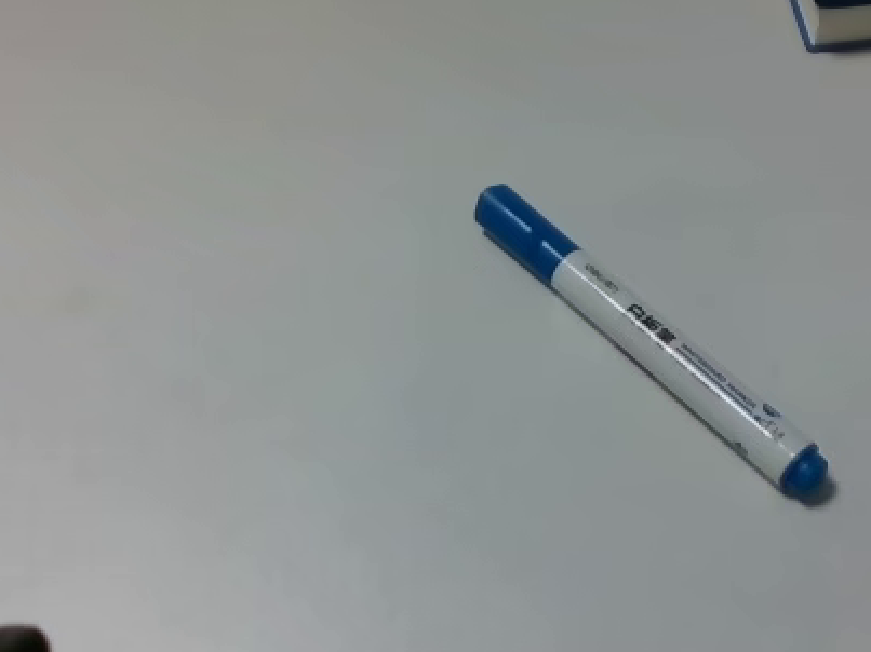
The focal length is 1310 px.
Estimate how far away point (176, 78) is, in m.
0.452
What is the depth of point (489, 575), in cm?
35.8
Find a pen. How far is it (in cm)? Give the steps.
Position in the image: (655, 346)
Opposite edges: (481, 192), (826, 493)
Size in the image = √((826 - 481)² + (493 - 192)²) = 458 px
Actual size ≈ 14.1 cm
Distance from the camera = focal length × actual size / size in the image = 1310 × 14.1 / 458 = 40.3 cm
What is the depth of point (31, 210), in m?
0.421
